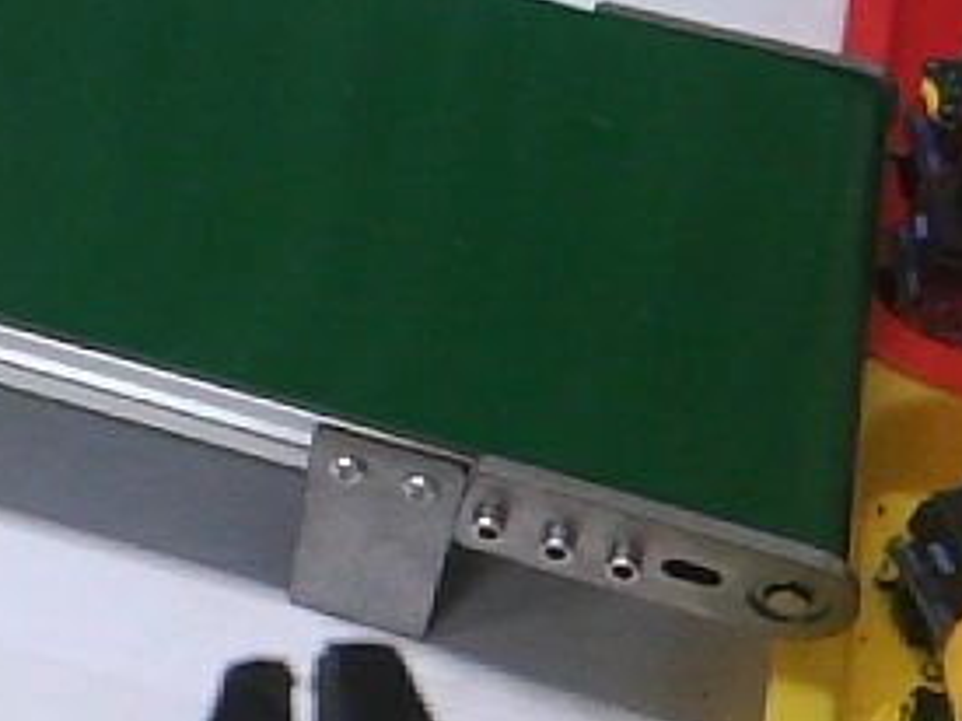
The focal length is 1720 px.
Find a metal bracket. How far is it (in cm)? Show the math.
Location: (376, 495)
Endpoints: (304, 513), (446, 549)
Span in the image = sqrt((446 - 304)**2 + (549 - 513)**2) = 146 px
Actual span ~ 3.2 cm
Depth = focal length * actual span / span in the image = 1720 * 3.2 / 146 = 37.7 cm
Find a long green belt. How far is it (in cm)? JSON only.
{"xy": [278, 197], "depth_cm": 39.2}
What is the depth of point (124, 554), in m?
0.411
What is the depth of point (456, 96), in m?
0.418
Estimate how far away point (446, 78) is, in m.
0.422
